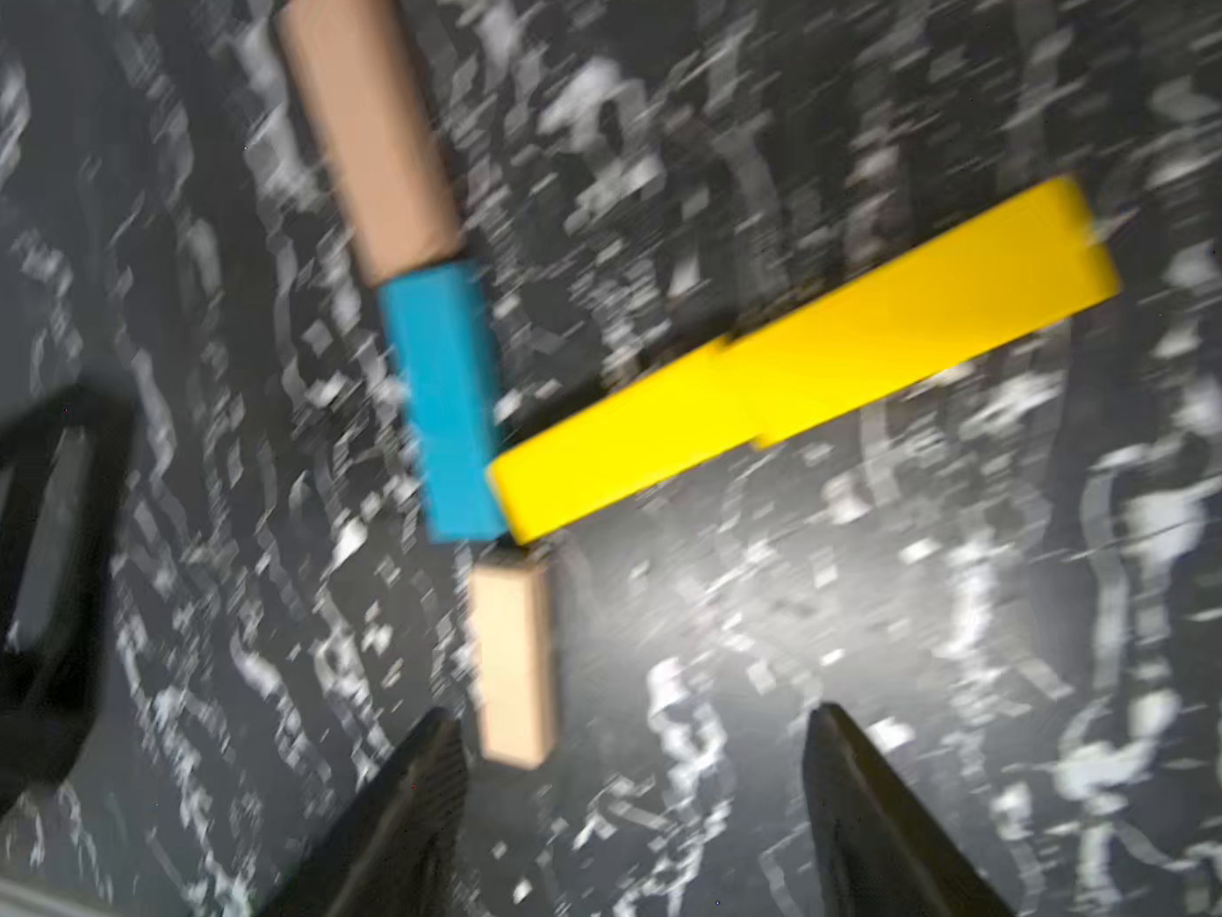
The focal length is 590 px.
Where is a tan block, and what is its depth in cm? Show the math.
Position in the image: (344, 40)
Endpoints: (320, 137), (420, 104)
Apparent span = √((420 - 320)² + (137 - 104)²) = 105 px
Physical span ≈ 3.7 cm
Distance = focal length · physical span / apparent span = 590 · 3.7 / 105 = 20.8 cm
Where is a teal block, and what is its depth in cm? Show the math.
Position in the image: (432, 299)
Endpoints: (408, 414), (498, 395)
Apparent span = √((498 - 408)² + (414 - 395)²) = 92 px
Physical span ≈ 3.3 cm
Distance = focal length · physical span / apparent span = 590 · 3.3 / 92 = 21.2 cm
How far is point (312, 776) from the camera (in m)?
0.287
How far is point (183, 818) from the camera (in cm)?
32.8
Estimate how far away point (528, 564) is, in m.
0.220
